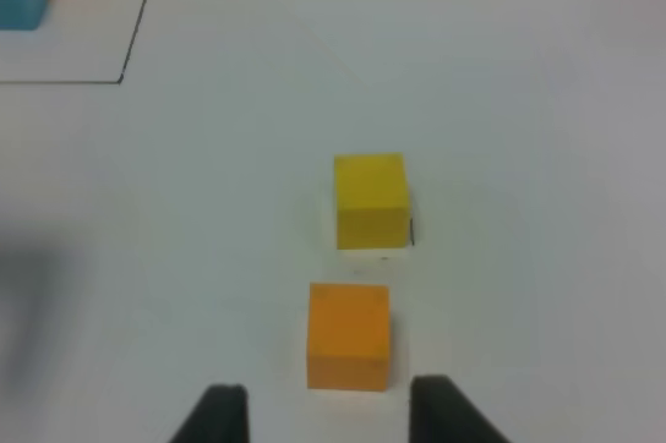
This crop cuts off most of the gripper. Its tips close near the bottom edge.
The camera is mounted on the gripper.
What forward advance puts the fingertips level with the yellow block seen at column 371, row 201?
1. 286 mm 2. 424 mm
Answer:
1
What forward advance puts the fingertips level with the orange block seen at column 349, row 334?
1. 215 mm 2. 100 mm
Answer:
1
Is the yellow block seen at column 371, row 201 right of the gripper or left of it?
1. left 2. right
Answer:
2
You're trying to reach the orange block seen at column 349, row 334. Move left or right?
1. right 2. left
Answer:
1
